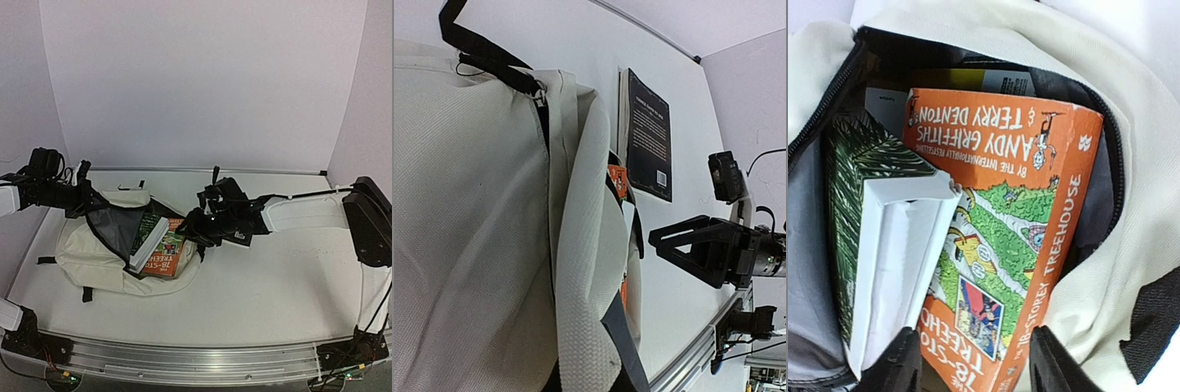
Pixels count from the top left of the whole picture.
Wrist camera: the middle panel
The distance of the black book at x=650, y=134 from point x=726, y=26 is about 0.47 meters.
Point x=650, y=18 sits 0.58 meters from the camera.
Measured point to point, point x=462, y=33 and point x=650, y=18 are 0.50 meters apart.
The camera's distance to the black book at x=650, y=134 comes out to 0.47 meters.
The estimated depth of point x=462, y=33 from the camera is 0.26 meters.
